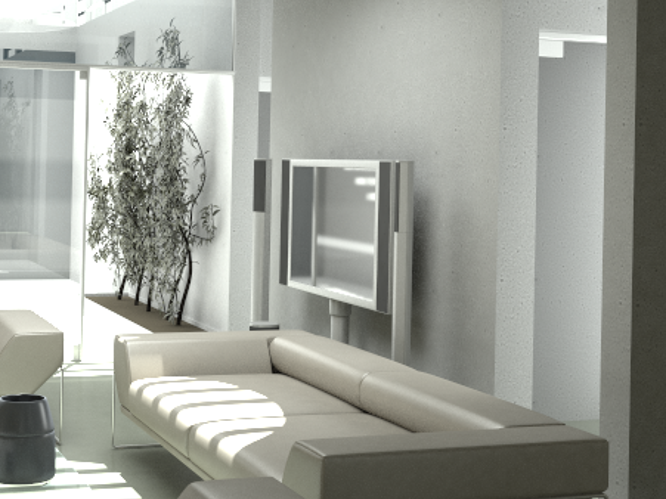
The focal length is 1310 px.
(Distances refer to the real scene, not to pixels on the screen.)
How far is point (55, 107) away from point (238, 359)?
3.45 metres

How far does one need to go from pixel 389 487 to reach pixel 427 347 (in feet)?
8.93

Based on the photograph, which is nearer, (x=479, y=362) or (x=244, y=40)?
(x=479, y=362)

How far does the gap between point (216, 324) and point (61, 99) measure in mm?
2134

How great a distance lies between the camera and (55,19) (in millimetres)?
9163

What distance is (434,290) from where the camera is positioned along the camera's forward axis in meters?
6.68

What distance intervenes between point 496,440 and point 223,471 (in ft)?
3.55

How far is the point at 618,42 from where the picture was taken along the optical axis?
17.0 ft

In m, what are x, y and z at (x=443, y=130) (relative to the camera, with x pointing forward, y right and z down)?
(6.57, 0.55, -0.60)

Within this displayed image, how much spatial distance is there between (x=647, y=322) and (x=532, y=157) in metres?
1.23

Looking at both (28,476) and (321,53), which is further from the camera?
(321,53)

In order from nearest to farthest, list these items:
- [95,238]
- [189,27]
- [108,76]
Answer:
[189,27], [95,238], [108,76]

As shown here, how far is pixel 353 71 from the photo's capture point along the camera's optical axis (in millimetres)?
7619

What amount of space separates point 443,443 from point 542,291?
2.34m

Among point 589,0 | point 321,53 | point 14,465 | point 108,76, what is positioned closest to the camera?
point 14,465

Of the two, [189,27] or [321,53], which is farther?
[189,27]

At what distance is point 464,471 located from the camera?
13.7 feet

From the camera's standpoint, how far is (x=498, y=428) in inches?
176

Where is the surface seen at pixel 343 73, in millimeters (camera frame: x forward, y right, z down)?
(7765, 62, -1052)

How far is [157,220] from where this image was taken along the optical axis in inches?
403

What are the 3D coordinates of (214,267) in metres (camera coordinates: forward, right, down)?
(10.14, -0.92, 0.14)

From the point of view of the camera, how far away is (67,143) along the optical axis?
9223mm

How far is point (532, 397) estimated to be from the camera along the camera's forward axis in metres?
6.42
